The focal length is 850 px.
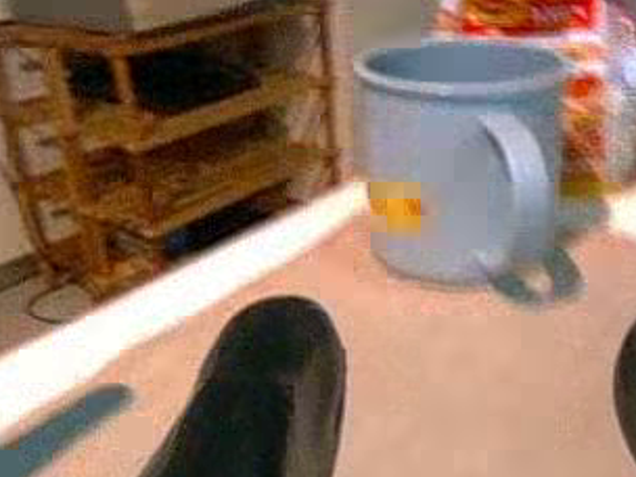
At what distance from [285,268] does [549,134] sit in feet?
0.376

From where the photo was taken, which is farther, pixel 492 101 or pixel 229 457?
pixel 492 101

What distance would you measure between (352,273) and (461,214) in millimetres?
53

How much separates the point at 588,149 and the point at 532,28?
0.062 meters

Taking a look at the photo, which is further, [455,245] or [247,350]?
[455,245]

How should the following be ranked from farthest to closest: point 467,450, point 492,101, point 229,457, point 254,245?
1. point 254,245
2. point 492,101
3. point 467,450
4. point 229,457

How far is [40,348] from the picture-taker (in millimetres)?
296

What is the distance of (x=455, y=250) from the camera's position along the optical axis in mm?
306

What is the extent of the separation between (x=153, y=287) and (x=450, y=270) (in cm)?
11.4

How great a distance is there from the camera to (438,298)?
30.7cm

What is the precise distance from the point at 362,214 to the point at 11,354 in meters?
0.160

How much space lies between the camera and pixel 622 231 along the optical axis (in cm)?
35.1

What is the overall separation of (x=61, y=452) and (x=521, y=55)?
0.225 m

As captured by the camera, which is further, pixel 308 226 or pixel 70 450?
pixel 308 226

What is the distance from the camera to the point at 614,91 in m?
0.373

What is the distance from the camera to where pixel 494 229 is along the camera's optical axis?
302 mm

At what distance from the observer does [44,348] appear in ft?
0.971

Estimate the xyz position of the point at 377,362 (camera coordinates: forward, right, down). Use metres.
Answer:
(0.270, 0.019, 0.040)

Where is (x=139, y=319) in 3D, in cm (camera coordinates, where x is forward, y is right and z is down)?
(31.0, -6.3, 2.9)

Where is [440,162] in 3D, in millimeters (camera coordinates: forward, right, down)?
(294, 43, -26)

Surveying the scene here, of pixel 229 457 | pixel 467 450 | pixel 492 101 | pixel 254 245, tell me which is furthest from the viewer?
pixel 254 245

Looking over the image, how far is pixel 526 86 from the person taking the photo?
28.3 cm

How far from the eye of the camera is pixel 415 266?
0.316 meters
